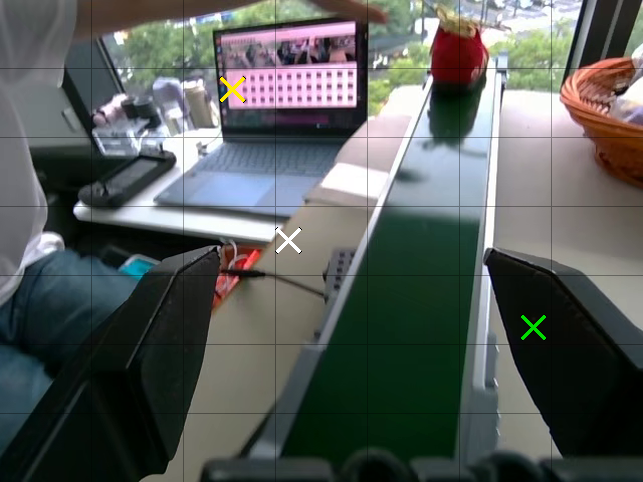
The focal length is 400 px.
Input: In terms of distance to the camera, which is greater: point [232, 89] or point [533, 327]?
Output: Point [232, 89].
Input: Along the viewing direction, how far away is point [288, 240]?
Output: 44 centimetres.
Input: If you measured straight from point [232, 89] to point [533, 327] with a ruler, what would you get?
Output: 88 centimetres.
